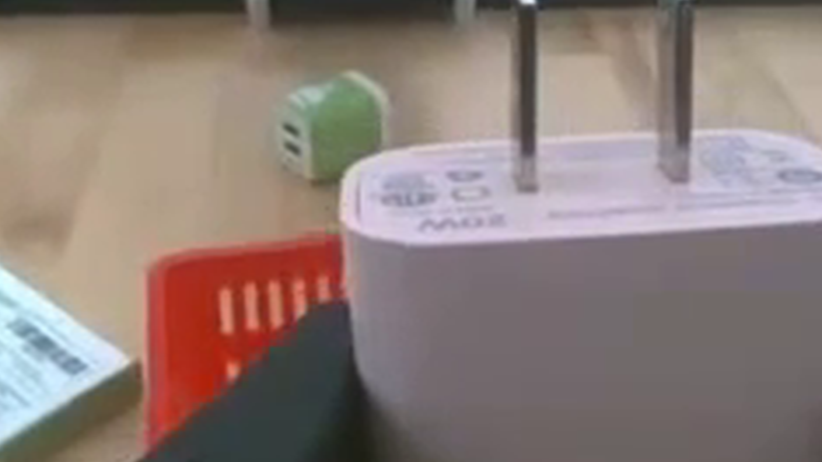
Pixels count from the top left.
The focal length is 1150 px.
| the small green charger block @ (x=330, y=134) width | 4 centimeters |
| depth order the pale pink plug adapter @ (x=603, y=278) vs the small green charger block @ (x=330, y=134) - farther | The small green charger block |
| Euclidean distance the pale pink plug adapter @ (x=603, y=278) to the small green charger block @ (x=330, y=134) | 38 centimeters |
